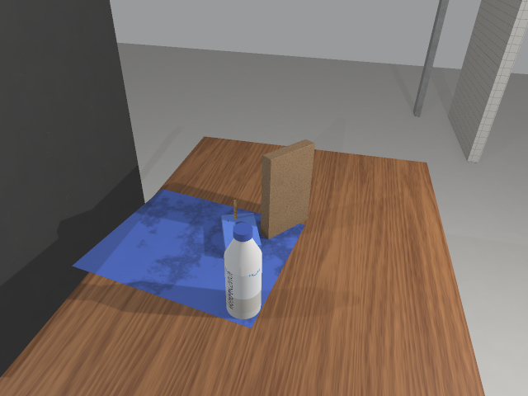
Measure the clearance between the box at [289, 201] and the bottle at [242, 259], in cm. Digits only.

15.5

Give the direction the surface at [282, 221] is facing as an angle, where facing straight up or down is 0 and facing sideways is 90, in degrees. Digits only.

90

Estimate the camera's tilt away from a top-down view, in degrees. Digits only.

57

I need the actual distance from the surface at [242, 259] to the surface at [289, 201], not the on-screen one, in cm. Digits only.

25.9

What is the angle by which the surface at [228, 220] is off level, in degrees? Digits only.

1

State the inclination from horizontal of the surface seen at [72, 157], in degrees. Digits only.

90

